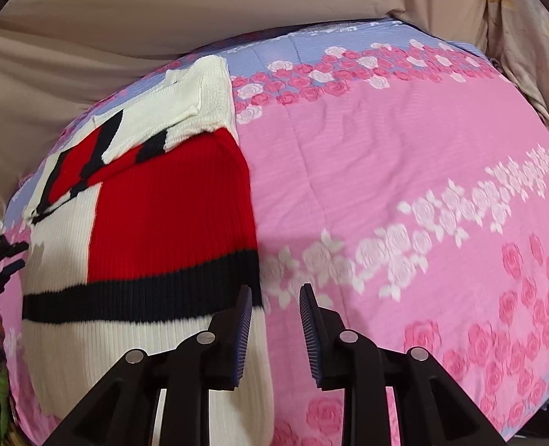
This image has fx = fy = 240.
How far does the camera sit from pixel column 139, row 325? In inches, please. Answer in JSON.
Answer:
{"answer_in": 6.9}
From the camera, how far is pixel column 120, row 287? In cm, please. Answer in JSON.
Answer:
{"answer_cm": 19.4}
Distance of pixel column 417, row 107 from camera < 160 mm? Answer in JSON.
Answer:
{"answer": false}
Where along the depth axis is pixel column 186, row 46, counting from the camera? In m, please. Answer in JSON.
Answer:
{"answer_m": 0.393}
